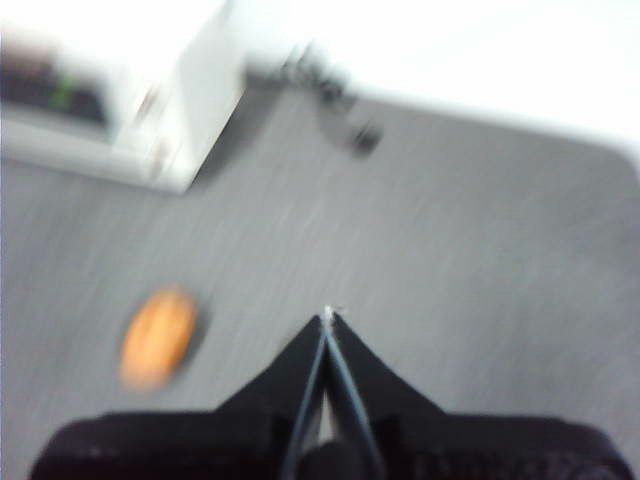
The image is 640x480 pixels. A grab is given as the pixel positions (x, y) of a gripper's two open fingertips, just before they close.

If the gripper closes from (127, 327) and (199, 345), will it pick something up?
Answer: Yes

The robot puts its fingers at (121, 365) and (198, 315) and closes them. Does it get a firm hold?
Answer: Yes

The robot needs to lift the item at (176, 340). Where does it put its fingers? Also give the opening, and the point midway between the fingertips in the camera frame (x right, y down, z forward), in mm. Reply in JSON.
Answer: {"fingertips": [[129, 318], [197, 354]], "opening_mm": 90, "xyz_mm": [-179, 106, 490]}

